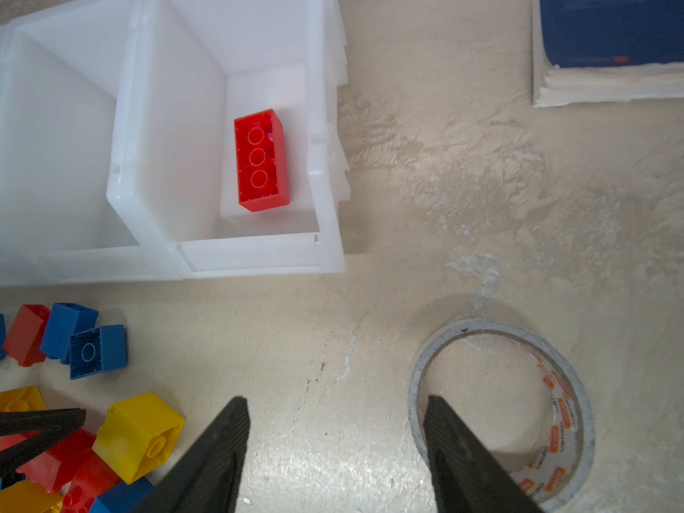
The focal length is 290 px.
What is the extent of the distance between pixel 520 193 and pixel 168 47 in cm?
24.9

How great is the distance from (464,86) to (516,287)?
138mm

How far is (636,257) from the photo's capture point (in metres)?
0.174

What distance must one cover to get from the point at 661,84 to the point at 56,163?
0.417 meters

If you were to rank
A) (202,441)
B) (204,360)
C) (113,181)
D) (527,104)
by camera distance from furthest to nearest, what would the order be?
(204,360) > (527,104) > (113,181) > (202,441)

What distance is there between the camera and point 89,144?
25.0 centimetres

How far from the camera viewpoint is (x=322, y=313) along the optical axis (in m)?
0.209

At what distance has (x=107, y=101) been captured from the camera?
10.52 inches

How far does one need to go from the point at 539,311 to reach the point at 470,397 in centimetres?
6.5

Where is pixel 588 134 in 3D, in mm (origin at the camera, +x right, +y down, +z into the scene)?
(159, -74, 189)

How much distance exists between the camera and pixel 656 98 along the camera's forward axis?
183 millimetres

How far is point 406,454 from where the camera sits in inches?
7.26

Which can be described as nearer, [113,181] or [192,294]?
[113,181]

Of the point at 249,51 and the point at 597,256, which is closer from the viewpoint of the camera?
the point at 597,256

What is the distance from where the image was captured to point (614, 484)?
161mm

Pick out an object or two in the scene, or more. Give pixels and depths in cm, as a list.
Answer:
- tape roll (570, 427): 15.5 cm

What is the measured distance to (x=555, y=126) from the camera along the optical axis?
0.193 meters

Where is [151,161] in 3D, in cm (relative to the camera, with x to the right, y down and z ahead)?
(-11.4, -5.3, 17.1)
